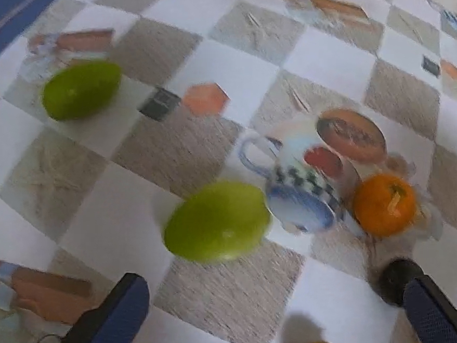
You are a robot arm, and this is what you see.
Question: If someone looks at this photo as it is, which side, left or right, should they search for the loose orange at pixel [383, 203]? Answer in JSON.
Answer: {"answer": "right"}

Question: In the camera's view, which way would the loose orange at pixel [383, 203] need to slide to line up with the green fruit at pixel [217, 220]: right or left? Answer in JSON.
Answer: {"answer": "left"}

